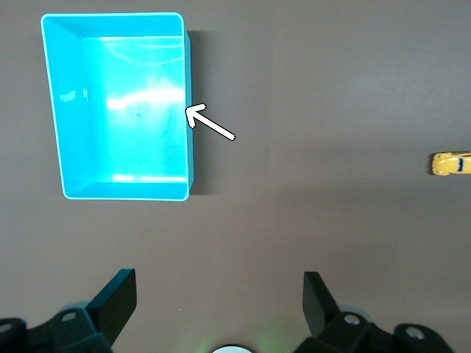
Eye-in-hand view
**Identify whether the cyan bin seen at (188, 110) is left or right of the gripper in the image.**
Left.

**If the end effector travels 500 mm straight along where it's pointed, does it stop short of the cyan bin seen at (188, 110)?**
Nope.

